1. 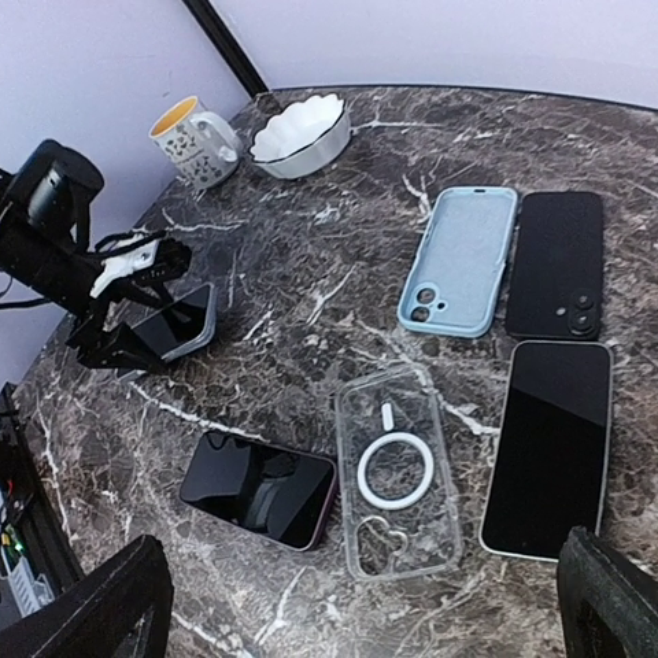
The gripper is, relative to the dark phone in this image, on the left.
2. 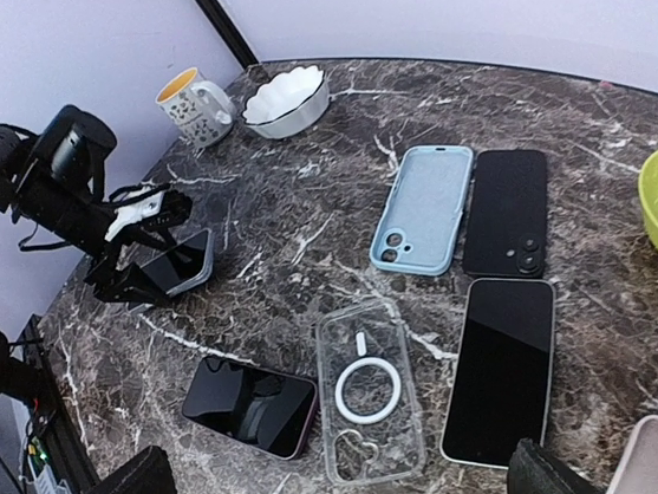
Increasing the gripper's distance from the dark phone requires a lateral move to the left.
